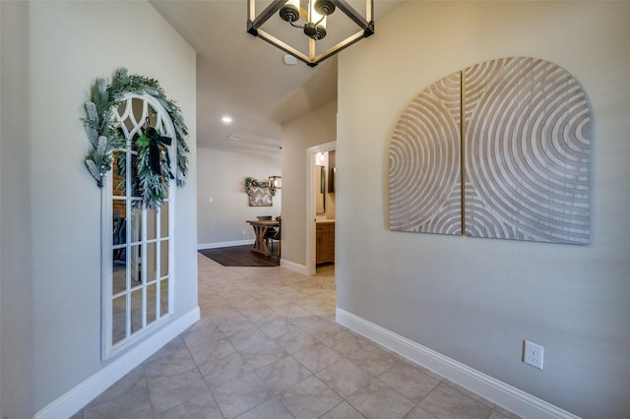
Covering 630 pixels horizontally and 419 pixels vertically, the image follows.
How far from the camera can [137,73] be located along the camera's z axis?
5.91 ft

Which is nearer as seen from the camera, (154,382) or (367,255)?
(154,382)

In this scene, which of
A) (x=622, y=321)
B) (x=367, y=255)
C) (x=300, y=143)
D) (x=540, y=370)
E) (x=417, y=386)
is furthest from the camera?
(x=300, y=143)

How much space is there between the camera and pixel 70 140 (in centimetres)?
137

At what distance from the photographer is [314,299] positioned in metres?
3.08

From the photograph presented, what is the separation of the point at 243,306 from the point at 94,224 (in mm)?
1757

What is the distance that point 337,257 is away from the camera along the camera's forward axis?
98.6 inches

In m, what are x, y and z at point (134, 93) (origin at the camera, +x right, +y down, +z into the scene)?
(-1.24, -0.80, 1.75)

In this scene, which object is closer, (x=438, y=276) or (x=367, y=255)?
(x=438, y=276)

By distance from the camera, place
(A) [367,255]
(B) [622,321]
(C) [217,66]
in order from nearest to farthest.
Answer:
(B) [622,321] < (A) [367,255] < (C) [217,66]

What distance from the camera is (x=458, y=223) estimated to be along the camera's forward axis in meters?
1.64

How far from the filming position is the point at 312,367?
180 centimetres

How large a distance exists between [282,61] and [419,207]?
2.09 metres

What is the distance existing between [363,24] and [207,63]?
7.43ft

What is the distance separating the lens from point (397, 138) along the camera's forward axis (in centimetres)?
197

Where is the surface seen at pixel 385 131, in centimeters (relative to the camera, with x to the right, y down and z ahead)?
(58, -64, 208)

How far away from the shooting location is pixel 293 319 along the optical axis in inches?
100

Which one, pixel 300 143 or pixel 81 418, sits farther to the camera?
pixel 300 143

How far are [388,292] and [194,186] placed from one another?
203cm

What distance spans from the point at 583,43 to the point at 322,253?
3952 millimetres

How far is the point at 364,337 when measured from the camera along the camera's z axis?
2209mm

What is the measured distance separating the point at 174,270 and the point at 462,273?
224 cm

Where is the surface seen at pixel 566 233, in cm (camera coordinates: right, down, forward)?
(124, 12, 125)
